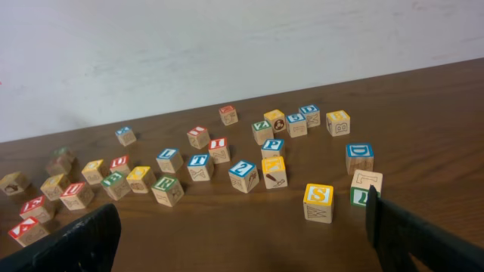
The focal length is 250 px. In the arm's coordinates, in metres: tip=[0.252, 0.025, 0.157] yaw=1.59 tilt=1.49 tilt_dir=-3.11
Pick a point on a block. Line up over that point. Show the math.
Block: pixel (318, 203)
Spot straight below the gripper: below the image
Offset right in the image ≈ 0.058 m
Offset up in the image ≈ 0.131 m
Image right, in the arm's axes = (cos(yaw), sin(yaw)) = (cos(1.59), sin(1.59)) = (-0.019, 1.000)
Image up, in the arm's axes = (-sin(yaw), cos(yaw)) = (-1.000, -0.019)
Move = offset right × image right + offset up × image up = 0.058 × (-0.019, 1.000) + 0.131 × (-1.000, -0.019) = (-0.132, 0.056) m
New position = tip + move = (0.252, 0.025) + (-0.132, 0.056) = (0.120, 0.081) m
Distance to move = √((-0.132)² + 0.056²) = 0.143 m
Already lined up (within 0.02 m)? 0.143 ≥ 0.02, so no
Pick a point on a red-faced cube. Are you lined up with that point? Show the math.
Red-faced cube: pixel (219, 151)
Spot straight below the gripper: below the image
Offset right in the image ≈ -0.065 m
Offset up in the image ≈ 0.274 m
Image right, in the arm's axes = (cos(yaw), sin(yaw)) = (cos(1.59), sin(1.59)) = (-0.019, 1.000)
Image up, in the arm's axes = (-sin(yaw), cos(yaw)) = (-1.000, -0.019)
Move = offset right × image right + offset up × image up = -0.065 × (-0.019, 1.000) + 0.274 × (-1.000, -0.019) = (-0.273, -0.070) m
New position = tip + move = (0.252, 0.025) + (-0.273, -0.070) = (-0.021, -0.045) m
Distance to move = √((-0.273)² + (-0.070)²) = 0.282 m
Lined up (within 0.02 m)? 0.282 ≥ 0.02, so no
